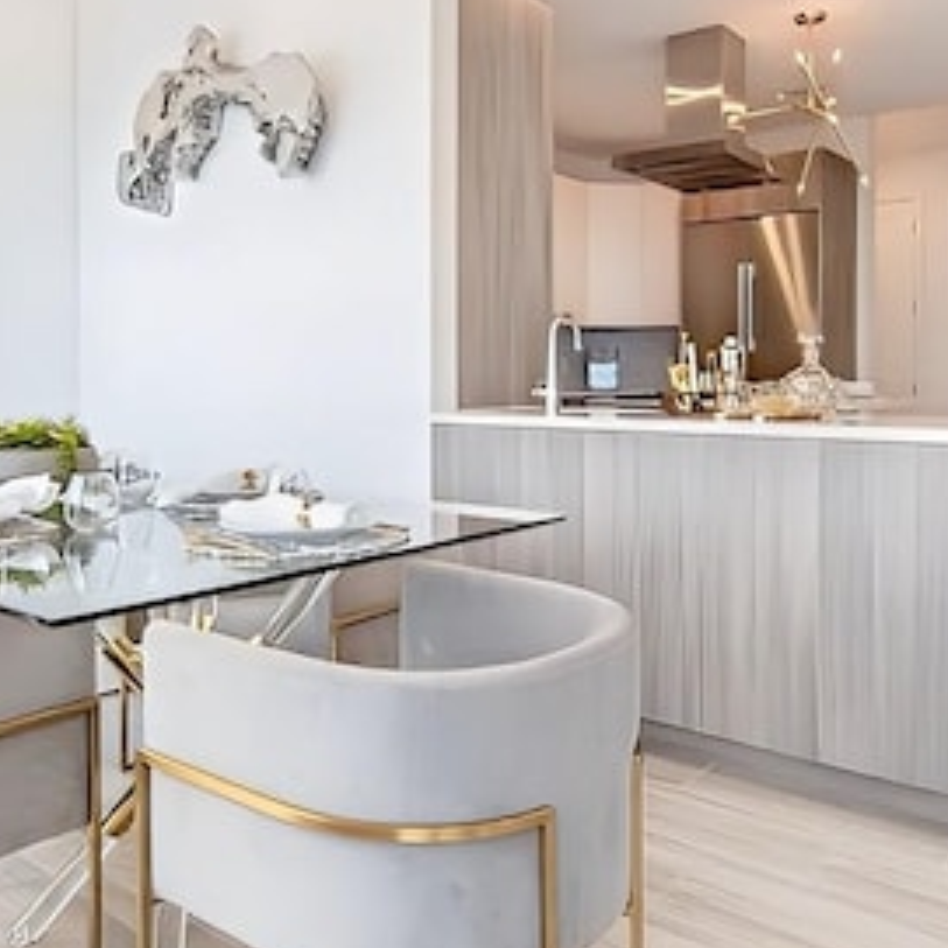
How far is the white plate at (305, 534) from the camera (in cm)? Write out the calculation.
Endpoints: (220, 532), (372, 531)
Physical size ≈ 26.5 cm
Size in pixels = √((372 − 220)² + (532 − 531)²) = 152 px
Focal length ≈ 990 px
Depth = focal length × physical size / size in pixels = 990 × 26.5 / 152 = 172.6 cm
